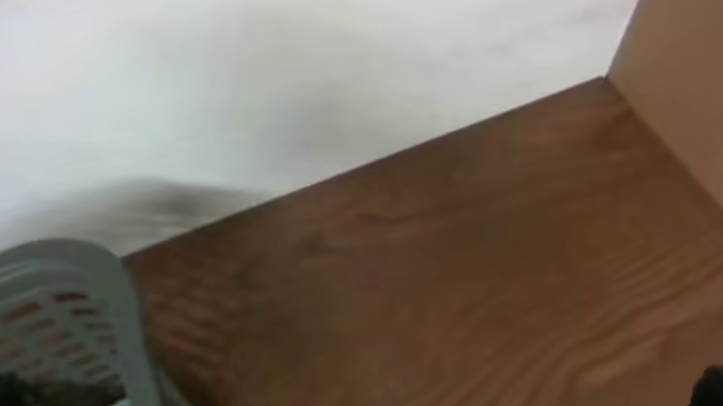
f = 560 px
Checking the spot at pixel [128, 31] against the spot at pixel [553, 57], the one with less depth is the spot at pixel [128, 31].
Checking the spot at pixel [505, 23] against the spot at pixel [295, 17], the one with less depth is the spot at pixel [295, 17].
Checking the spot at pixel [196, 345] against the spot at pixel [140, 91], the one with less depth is the spot at pixel [140, 91].
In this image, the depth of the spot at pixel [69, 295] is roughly 39 cm.
